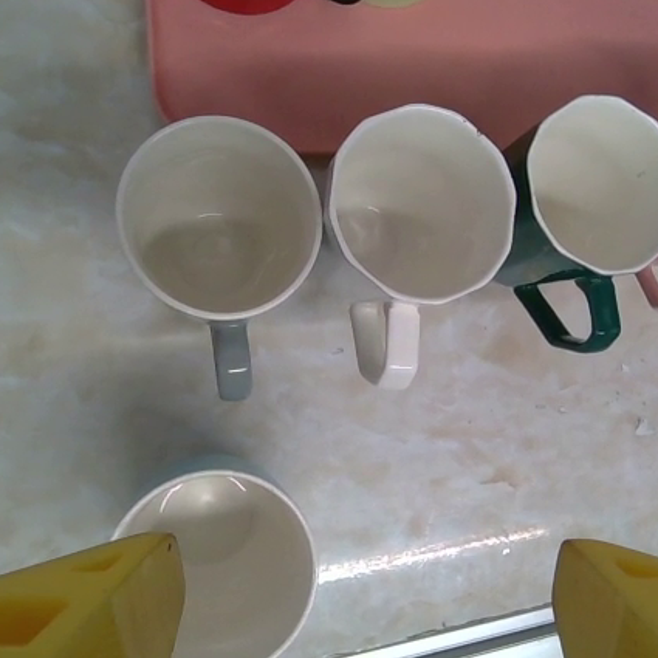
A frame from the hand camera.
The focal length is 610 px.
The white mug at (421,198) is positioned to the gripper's right.
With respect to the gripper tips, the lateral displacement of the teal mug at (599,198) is 4.7 inches right.
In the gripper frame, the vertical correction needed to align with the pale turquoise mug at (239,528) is 6.4 inches down.
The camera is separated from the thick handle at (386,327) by 10.3 inches.
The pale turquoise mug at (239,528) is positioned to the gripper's left.
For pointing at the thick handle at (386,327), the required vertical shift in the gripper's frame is down.
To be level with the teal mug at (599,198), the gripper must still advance 9.7 inches.
